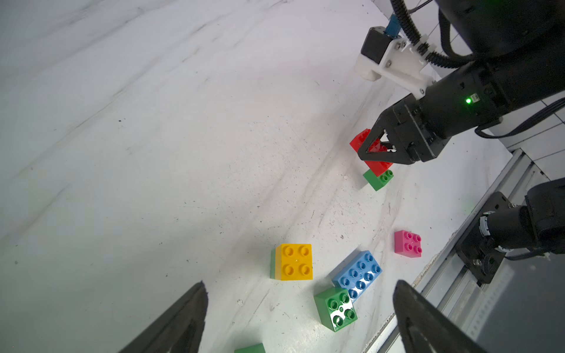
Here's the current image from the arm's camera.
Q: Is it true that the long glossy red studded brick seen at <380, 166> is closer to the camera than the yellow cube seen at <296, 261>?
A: No.
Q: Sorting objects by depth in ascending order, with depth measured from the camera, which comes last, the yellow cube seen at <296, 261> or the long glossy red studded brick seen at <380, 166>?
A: The long glossy red studded brick.
